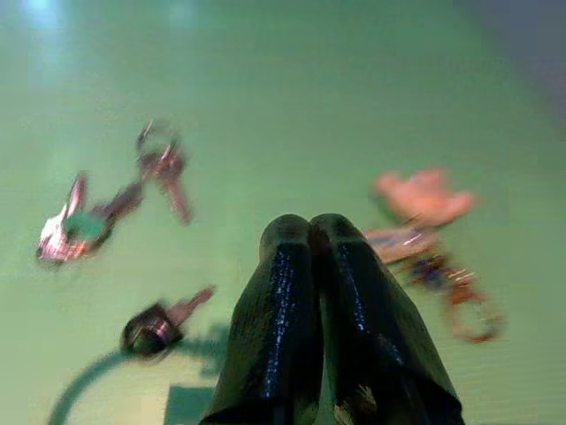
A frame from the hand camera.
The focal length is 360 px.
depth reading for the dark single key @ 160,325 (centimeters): 15.2
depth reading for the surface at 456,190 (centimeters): 21.5
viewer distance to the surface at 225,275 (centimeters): 16.8
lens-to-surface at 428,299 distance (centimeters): 16.9
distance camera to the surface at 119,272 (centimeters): 16.4
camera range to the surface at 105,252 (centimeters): 16.9
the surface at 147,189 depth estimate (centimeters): 19.2
